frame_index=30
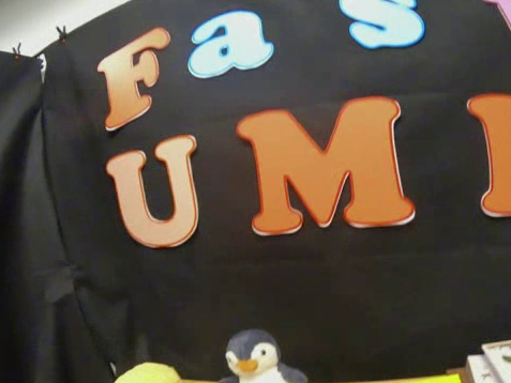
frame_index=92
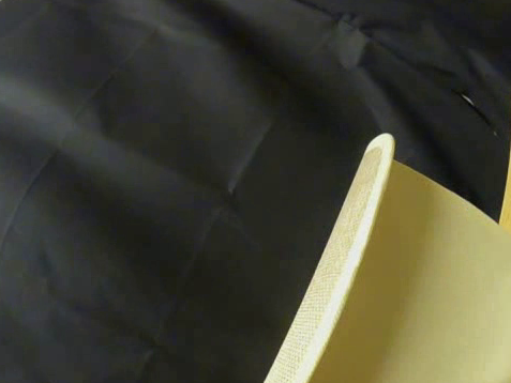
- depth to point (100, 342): 55.7 cm
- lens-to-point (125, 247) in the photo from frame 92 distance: 61.2 cm
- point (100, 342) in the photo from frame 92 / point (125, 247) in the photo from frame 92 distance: 21.4 cm
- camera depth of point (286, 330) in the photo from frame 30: 80.5 cm
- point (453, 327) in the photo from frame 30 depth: 65.1 cm
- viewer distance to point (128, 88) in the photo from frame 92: 68.1 cm
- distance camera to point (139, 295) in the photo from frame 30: 101.1 cm
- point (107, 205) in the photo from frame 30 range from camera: 101.7 cm
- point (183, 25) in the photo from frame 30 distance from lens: 88.9 cm
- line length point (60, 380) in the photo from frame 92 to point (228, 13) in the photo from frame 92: 99.7 cm
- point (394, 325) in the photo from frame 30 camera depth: 70.4 cm
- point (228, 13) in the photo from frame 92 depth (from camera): 76.1 cm
